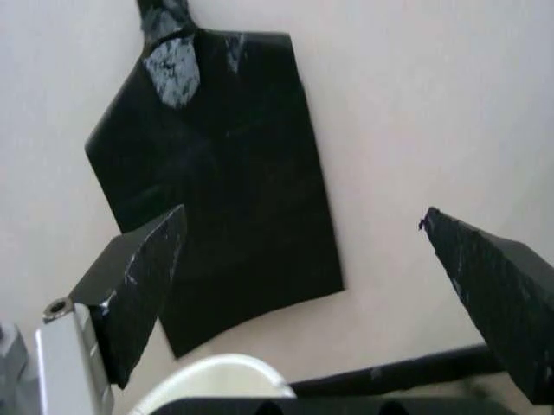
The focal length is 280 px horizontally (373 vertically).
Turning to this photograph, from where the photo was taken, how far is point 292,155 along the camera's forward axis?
394 mm

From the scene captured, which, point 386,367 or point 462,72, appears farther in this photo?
point 386,367

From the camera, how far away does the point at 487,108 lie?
381 millimetres

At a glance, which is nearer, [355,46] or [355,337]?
[355,46]

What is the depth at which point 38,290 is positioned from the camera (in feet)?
1.878

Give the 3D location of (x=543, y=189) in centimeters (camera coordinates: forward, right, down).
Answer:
(40.4, 39.2, -2.1)

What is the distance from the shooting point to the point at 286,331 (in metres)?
0.532

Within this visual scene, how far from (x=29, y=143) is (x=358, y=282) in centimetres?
58.7

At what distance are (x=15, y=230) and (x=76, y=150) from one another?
8.00 inches

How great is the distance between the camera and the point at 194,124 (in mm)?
390

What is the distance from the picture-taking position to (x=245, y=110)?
382 mm

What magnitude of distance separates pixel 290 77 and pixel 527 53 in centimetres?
30.5

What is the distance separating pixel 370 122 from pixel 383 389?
38.7 centimetres

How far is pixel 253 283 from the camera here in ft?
1.519

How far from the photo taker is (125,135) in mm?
386

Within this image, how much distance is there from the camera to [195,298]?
46.9 centimetres

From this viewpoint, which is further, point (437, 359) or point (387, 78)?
point (437, 359)

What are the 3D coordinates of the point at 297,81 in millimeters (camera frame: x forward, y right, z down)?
(366, 31, -124)

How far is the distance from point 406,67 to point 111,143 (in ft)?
1.342

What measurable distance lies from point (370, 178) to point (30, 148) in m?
0.566

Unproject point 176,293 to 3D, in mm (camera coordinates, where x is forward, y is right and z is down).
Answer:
(464, -160, 105)
